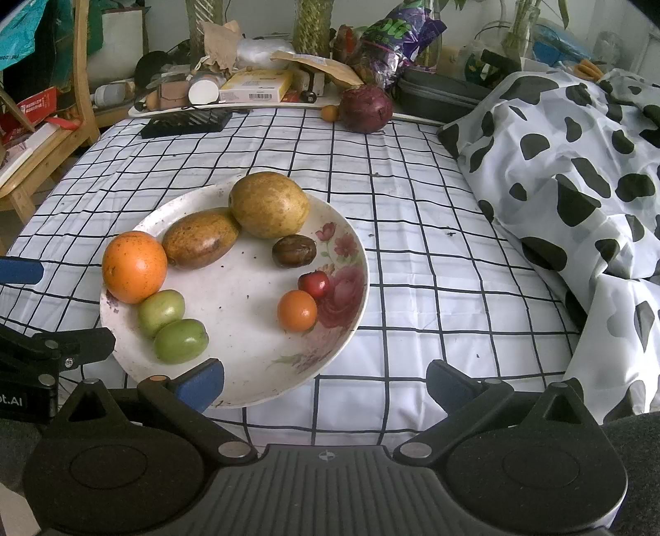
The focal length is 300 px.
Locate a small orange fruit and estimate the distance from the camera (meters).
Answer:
(329, 112), 0.414 meters

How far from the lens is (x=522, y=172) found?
30.9cm

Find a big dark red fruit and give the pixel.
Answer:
(365, 108)

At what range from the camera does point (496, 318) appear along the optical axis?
23.6 cm

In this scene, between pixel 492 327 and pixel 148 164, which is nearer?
pixel 492 327

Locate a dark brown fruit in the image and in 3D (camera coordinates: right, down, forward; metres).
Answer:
(294, 250), at (-0.024, -0.027, 0.230)

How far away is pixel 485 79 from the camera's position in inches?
18.50

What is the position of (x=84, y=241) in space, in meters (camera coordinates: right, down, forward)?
(-0.264, -0.050, 0.259)

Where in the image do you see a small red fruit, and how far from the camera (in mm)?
(314, 285), 217 mm

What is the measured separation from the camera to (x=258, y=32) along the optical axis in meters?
0.78

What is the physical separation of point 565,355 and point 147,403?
1.011 ft

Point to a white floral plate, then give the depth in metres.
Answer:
[248, 313], 0.220 metres

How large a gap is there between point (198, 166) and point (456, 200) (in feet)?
1.03

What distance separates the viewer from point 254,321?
217 mm

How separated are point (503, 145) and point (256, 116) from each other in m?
0.37

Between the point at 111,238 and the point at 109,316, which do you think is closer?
the point at 109,316

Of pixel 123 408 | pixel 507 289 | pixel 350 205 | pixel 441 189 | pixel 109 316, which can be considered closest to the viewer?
pixel 123 408

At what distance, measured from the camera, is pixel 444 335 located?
226mm

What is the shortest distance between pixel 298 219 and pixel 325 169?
142 millimetres

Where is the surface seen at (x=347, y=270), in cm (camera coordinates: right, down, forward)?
(1.6, -1.2, 23.2)

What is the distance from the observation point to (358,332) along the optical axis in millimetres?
222

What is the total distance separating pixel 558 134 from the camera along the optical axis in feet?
1.00

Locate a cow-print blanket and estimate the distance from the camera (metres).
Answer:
[578, 173], 0.266 metres
